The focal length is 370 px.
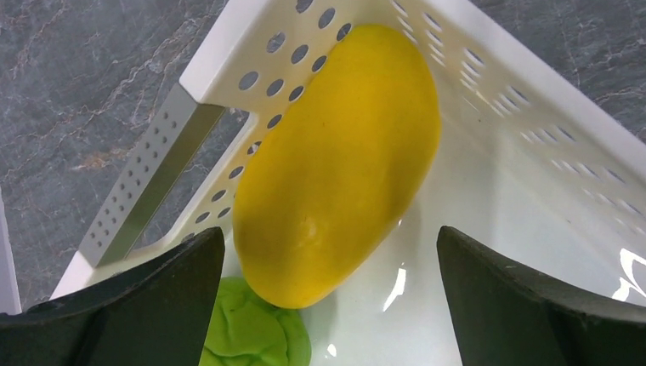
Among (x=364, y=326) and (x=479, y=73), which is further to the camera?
(x=364, y=326)

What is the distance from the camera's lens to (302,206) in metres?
0.132

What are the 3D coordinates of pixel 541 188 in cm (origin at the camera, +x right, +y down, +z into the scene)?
(9.2, 0.2, 15.1)

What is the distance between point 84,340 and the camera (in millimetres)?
67

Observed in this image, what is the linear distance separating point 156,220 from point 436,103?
18.6 centimetres

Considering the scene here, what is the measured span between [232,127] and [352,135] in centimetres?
10.1

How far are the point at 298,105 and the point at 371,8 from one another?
4.2cm

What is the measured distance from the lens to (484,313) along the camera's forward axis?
0.333 feet

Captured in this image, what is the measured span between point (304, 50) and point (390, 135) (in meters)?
0.042

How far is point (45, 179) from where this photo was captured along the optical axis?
0.888ft

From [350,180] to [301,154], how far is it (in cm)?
2.0

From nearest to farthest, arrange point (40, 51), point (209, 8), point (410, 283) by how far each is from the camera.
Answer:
point (410, 283) → point (209, 8) → point (40, 51)

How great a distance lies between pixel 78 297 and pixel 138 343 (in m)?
0.017

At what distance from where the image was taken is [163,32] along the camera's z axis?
0.707 feet

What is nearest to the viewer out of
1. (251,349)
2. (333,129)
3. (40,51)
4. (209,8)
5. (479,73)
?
(479,73)

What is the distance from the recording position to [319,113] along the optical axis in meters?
0.130

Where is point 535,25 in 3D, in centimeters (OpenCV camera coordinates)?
(8.6, -6.4, 14.6)

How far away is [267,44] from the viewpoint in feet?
0.368

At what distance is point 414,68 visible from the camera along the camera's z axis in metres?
0.126

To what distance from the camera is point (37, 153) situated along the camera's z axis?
27.0 centimetres

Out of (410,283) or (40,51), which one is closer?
(410,283)

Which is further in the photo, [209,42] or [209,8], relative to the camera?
[209,8]

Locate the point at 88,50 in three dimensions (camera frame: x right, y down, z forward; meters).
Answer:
(-0.149, -0.084, 0.239)
